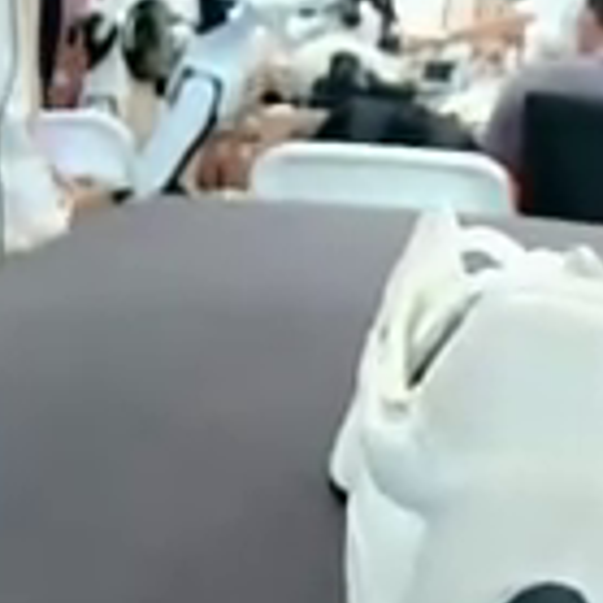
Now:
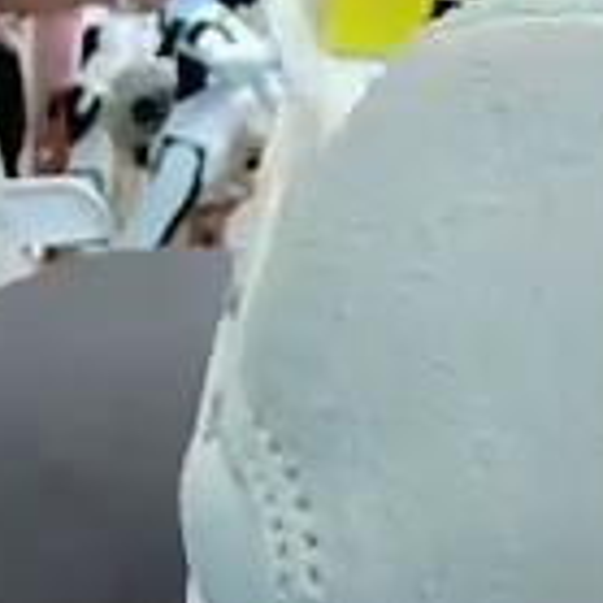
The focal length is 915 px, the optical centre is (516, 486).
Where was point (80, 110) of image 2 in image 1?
[97, 37]
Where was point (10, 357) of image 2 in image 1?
[89, 306]
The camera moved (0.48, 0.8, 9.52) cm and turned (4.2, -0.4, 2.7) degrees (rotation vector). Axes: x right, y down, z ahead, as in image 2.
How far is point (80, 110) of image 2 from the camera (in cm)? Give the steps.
Same point in image 1: (97, 37)
Lens distortion: too large to triangulate
Estimated depth ≈ 368.1 cm
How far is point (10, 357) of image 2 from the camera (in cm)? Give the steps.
Same point in image 1: (89, 306)
Lens distortion: too large to triangulate
Estimated depth ≈ 44.1 cm
